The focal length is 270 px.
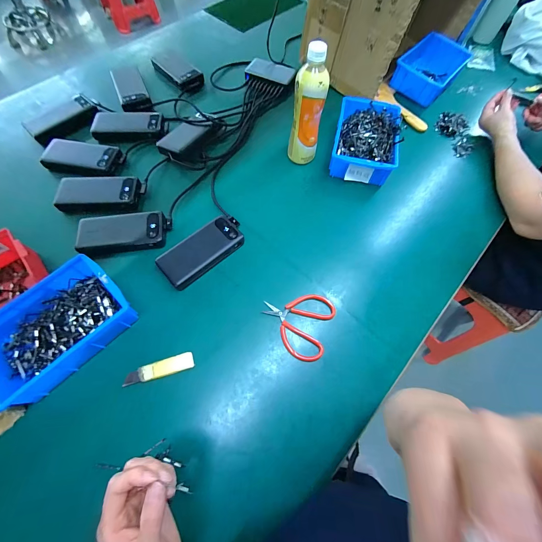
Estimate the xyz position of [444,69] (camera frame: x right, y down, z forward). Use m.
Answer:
(0.512, -0.593, 0.783)

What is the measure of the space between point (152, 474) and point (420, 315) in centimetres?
45.6

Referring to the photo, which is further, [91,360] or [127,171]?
[127,171]

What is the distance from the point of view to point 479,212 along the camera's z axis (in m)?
0.57

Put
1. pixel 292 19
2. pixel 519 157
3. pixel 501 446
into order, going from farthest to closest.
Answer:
pixel 292 19 → pixel 519 157 → pixel 501 446

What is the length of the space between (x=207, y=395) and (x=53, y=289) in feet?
1.00

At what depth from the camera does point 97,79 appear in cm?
72.4

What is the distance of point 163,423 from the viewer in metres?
0.41

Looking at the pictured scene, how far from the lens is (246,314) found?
492 mm

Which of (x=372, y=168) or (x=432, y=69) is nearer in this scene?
(x=372, y=168)

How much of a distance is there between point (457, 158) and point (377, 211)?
263mm

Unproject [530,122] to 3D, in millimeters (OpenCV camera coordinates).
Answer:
(651, -372, 667)

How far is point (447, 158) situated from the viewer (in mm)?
652

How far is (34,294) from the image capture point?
0.42 m

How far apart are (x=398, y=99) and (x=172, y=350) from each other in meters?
0.86

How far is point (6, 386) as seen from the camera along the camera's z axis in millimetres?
371

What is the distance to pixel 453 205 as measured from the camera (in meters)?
0.59

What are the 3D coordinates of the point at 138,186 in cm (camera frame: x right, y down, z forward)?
(-27.4, -17.6, 55.2)

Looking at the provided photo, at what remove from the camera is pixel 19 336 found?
0.43m

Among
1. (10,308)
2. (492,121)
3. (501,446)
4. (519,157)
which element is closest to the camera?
(501,446)

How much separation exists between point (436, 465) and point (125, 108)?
857mm

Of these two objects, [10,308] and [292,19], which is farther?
[292,19]

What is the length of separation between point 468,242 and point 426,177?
0.20 metres
